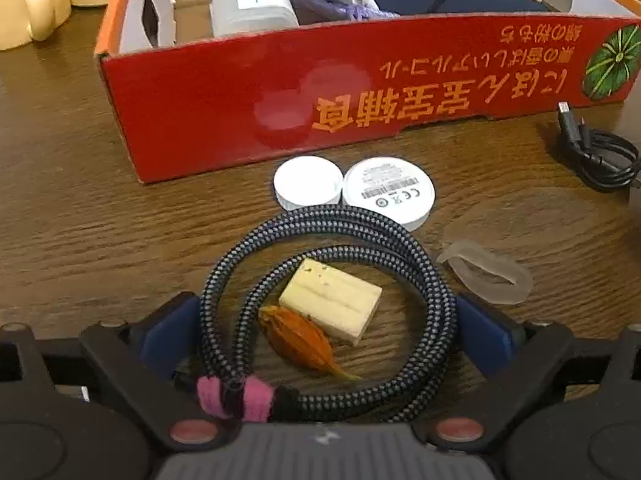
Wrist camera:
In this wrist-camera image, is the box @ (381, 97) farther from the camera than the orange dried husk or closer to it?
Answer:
Farther
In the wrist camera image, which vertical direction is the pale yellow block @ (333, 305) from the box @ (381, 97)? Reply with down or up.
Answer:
Down
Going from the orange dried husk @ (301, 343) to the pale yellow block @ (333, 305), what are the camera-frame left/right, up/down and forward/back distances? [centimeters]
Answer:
Right: 1 centimeter, up: 1 centimeter, forward: 1 centimeter
